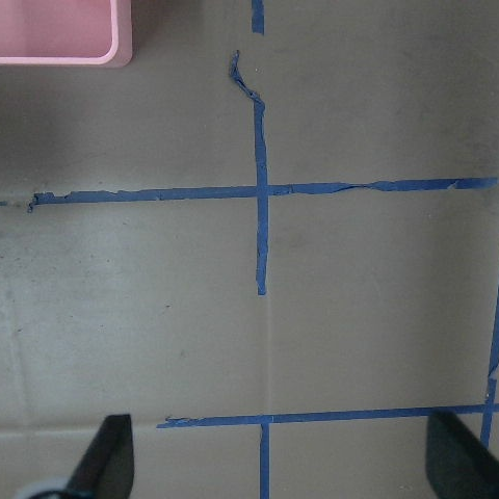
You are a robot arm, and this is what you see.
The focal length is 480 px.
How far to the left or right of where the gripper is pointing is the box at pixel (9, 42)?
left by 8.2 in
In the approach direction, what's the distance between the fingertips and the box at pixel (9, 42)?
about 10.4 in
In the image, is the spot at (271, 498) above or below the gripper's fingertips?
below
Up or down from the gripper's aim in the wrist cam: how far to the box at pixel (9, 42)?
up by 8.3 in
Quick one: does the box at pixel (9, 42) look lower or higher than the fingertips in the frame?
higher
